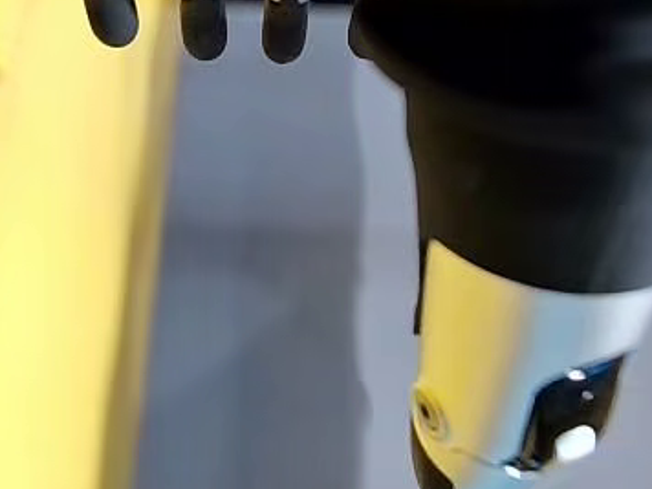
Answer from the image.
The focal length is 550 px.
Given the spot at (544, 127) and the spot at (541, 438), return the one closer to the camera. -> The spot at (544, 127)
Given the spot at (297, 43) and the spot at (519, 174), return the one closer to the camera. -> The spot at (519, 174)
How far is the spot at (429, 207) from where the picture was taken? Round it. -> 3 inches
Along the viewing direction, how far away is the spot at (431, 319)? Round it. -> 3 inches
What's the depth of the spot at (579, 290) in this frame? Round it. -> 3 inches
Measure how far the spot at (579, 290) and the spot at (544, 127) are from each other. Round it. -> 1 inch
